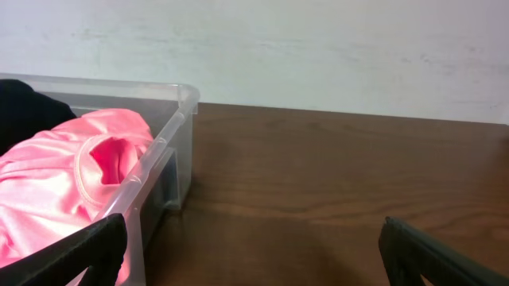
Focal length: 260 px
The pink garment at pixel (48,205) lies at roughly 17.6 cm from the camera.
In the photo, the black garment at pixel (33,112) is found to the left of the gripper.
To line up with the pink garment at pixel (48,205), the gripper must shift left.
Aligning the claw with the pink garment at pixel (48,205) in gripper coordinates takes 14.0 cm left and 4.2 cm down.
